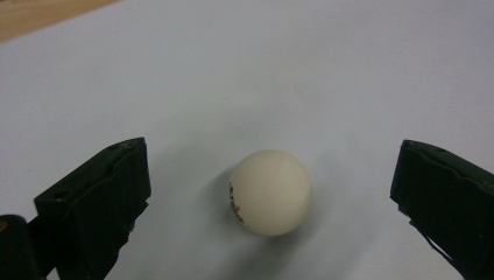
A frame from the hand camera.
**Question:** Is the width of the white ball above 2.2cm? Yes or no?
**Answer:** Yes.

